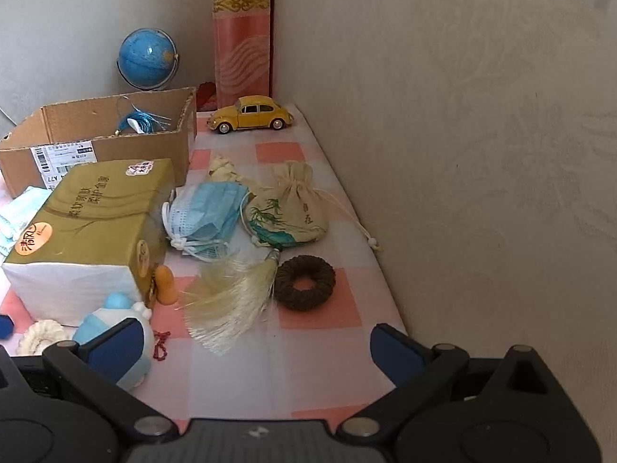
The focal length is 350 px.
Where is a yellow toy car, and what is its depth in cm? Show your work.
Position in the image: (250, 113)
Edge pixels: (210, 117), (288, 110)
Apparent size = sqrt((288 - 210)**2 + (117 - 110)**2) = 78 px
Physical size ~ 10.9 cm
Distance = focal length * physical size / apparent size = 350 * 10.9 / 78 = 48.9 cm
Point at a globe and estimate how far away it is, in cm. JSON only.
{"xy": [147, 59], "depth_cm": 97.0}
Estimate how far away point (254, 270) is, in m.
0.245
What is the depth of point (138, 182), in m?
0.248
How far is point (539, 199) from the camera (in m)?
0.106
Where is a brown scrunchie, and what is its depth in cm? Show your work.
Position in the image: (311, 267)
Edge pixels: (276, 276), (332, 290)
Apparent size = sqrt((332 - 276)**2 + (290 - 276)**2) = 58 px
Physical size ~ 3.9 cm
Distance = focal length * physical size / apparent size = 350 * 3.9 / 58 = 23.5 cm
